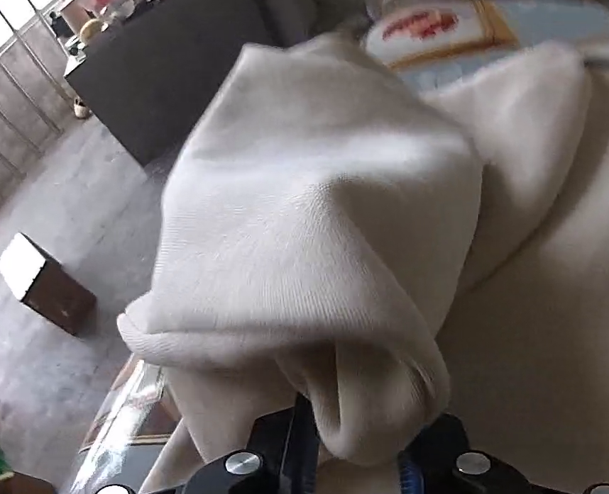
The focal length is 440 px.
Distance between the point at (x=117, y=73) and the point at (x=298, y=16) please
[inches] 22.9 inches
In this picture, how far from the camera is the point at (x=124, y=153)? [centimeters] 148.1 centimeters
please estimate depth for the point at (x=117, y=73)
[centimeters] 112.8 centimeters
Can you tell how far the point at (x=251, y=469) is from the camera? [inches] 2.9 inches
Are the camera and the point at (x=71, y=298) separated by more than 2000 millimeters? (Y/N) N
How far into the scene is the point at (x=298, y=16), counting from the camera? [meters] 1.270 meters
